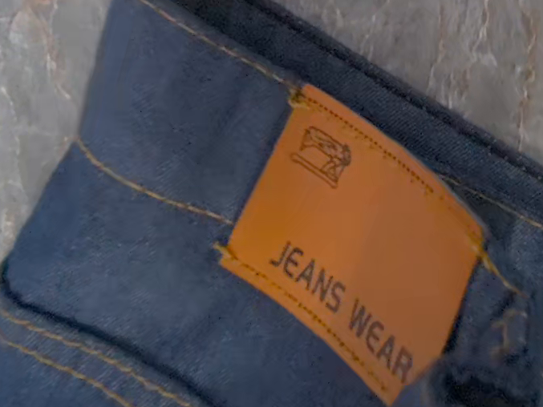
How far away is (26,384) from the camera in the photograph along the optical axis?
0.638 ft

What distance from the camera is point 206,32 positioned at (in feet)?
0.486

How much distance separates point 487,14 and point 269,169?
69 mm

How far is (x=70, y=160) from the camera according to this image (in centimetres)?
17.8

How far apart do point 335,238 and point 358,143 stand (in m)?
0.024

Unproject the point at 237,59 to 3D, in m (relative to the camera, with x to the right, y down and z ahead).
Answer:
(-0.008, -0.035, 0.147)

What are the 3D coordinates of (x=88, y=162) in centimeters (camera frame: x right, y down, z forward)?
(-4.5, -1.2, 17.4)

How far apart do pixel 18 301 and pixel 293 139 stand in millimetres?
97

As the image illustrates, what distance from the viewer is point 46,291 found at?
18.8 cm

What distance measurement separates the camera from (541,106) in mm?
127

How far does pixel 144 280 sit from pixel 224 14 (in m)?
0.073

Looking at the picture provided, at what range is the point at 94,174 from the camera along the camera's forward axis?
174 millimetres

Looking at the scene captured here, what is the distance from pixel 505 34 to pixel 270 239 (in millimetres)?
81

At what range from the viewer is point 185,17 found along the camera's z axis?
0.149 m

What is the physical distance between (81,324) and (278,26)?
9.7cm

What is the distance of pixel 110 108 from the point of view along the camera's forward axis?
16.5cm

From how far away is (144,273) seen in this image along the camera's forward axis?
0.174 metres

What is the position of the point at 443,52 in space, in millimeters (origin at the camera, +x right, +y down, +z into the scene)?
(44, -38, 136)
